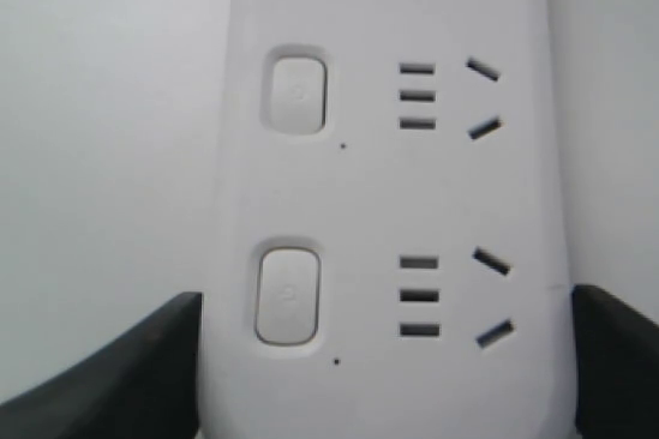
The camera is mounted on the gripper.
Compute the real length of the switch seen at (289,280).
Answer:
Around 17 millimetres, longest side.
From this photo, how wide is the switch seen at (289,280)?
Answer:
I'd estimate 10 millimetres.
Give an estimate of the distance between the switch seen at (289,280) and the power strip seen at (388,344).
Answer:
I'd say 20 millimetres.
